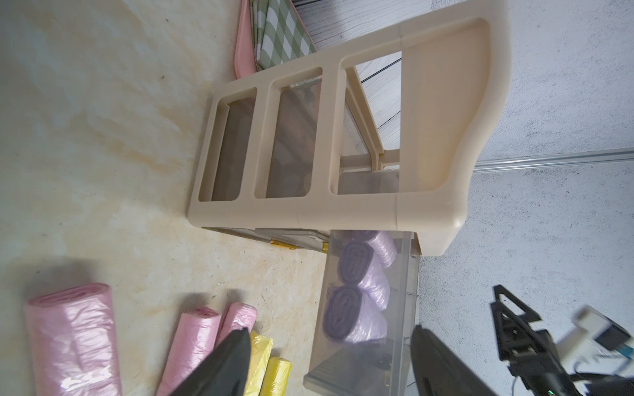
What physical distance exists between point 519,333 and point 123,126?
544 millimetres

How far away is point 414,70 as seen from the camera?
16.7 cm

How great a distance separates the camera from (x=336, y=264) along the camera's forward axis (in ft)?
0.568

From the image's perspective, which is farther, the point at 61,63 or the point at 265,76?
the point at 265,76

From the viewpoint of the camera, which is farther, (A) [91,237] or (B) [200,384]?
(A) [91,237]

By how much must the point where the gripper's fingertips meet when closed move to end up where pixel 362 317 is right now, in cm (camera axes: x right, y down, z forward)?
(2.8, 2.2, 6.3)

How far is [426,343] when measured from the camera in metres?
0.081

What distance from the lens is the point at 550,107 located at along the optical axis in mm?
565

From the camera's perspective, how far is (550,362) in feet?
0.986

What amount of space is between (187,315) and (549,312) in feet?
3.087

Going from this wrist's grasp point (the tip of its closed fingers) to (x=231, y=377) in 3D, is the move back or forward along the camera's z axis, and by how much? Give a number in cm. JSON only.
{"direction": "back", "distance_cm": 1.9}

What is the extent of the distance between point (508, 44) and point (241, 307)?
33.1 centimetres

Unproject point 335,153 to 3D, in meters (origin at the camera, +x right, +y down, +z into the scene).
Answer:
(0.010, -0.041, 0.181)

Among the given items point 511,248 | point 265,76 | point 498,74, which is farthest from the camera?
point 511,248

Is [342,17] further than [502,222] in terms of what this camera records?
No

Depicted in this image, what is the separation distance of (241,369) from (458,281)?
0.870 metres

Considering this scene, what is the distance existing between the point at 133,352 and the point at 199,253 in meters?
0.094

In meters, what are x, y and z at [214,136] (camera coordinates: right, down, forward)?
(-0.123, -0.075, 0.248)

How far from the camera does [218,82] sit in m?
0.275

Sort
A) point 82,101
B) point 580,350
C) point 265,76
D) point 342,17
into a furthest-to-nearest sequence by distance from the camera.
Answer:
point 342,17 > point 580,350 > point 265,76 > point 82,101

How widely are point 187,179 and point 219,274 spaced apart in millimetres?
112

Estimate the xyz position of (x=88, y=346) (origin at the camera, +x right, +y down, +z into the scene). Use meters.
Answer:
(-0.157, 0.086, 0.148)

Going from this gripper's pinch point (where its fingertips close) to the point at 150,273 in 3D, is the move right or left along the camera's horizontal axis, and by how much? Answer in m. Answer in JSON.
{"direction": "left", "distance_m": 0.160}

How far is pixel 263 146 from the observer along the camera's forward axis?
0.217 metres

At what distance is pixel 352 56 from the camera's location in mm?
190

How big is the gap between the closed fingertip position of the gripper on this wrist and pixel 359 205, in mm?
83

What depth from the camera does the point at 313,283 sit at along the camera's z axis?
1.646ft
